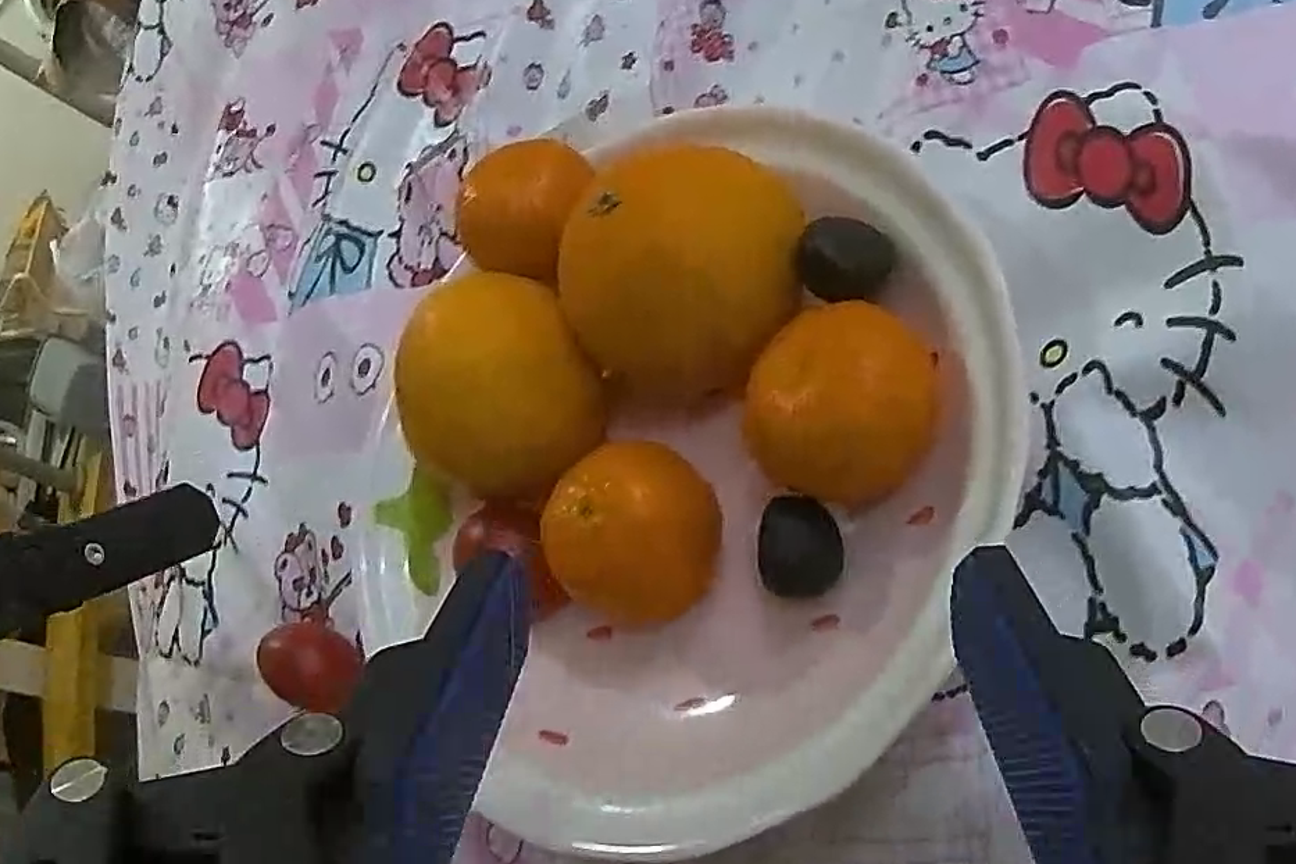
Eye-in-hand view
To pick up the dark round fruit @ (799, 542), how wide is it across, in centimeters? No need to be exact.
2 cm

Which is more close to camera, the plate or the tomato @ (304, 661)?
the plate

